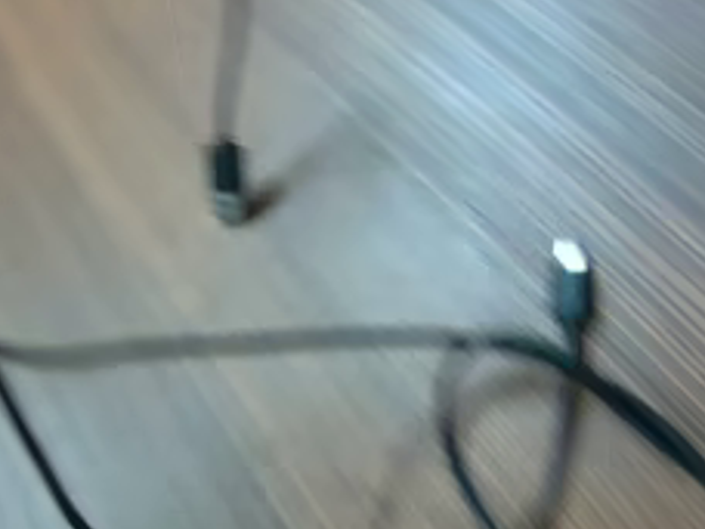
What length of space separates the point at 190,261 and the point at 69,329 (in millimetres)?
62

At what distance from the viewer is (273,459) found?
1.109ft

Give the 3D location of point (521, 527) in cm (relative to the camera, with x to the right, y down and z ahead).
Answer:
(4.7, 7.6, 29.7)

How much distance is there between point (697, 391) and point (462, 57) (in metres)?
0.137

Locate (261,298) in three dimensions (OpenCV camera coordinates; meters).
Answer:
(-0.034, 0.012, 0.363)

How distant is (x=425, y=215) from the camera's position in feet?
1.133

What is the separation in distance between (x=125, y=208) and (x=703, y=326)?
0.221 meters

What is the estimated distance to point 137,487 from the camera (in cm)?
35.8

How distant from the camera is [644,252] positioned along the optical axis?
310 mm

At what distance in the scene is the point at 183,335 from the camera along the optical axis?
1.220 ft

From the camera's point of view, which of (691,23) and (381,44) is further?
(381,44)

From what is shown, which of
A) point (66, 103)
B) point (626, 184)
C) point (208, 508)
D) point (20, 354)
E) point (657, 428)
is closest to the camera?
point (657, 428)

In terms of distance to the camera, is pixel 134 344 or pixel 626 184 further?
pixel 134 344

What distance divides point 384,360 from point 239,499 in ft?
0.226

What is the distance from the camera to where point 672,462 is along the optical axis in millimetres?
287

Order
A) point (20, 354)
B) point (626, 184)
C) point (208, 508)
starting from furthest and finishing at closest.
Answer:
point (20, 354), point (208, 508), point (626, 184)

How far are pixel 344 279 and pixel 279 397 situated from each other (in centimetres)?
4.6

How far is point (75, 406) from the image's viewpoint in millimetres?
383

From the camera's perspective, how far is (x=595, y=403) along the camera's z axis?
0.301 metres

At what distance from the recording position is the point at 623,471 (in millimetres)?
291

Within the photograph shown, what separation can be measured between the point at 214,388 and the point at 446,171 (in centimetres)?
10.9

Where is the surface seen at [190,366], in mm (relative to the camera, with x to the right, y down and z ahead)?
(-60, 38, 366)

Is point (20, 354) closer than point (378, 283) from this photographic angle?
No
